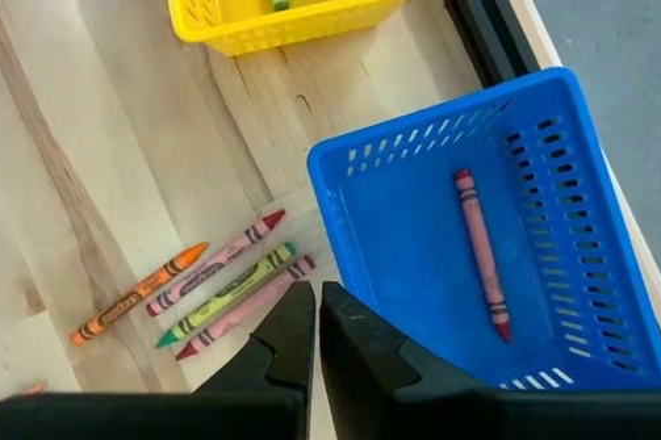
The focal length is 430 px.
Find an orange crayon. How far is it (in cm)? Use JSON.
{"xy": [184, 260], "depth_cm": 23.3}
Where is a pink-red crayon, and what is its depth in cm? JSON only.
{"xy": [464, 183], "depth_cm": 22.1}
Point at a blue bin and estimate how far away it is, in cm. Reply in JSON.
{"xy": [511, 132], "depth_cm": 20.9}
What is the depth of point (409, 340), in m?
0.07
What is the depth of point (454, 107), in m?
0.17
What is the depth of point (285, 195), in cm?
23.4
